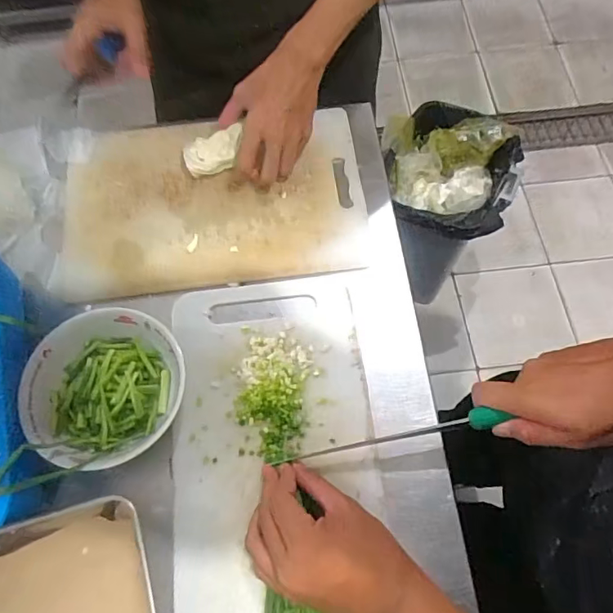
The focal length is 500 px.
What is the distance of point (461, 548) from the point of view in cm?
44.5

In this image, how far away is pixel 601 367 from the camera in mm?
395

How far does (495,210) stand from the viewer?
1.091 m

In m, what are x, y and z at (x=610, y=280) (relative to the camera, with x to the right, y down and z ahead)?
(0.938, -0.080, 1.530)

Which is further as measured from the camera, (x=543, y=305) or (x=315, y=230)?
(x=543, y=305)

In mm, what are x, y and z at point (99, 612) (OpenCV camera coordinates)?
(-182, 269, 435)

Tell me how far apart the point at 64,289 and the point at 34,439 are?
169 millimetres

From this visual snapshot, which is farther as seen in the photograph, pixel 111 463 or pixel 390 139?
pixel 390 139

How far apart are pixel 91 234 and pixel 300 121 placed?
271 millimetres

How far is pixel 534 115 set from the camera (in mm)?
1831

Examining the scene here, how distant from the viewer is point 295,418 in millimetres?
488

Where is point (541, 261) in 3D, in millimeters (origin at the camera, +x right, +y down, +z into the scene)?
(729, -138, 1535)

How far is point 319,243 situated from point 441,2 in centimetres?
174.0

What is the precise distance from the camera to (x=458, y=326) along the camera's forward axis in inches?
57.41

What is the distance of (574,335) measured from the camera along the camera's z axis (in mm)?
1481

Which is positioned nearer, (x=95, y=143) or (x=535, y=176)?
(x=95, y=143)

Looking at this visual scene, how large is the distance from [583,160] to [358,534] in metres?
1.723

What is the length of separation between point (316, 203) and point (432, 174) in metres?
0.737

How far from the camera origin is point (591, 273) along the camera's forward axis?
1539mm

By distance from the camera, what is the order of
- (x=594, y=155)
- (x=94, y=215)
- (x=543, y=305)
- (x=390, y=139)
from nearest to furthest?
(x=94, y=215)
(x=390, y=139)
(x=543, y=305)
(x=594, y=155)

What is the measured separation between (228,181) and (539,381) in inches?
15.29

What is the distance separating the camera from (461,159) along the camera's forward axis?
47.13 inches

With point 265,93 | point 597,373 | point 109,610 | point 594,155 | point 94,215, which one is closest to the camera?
point 597,373
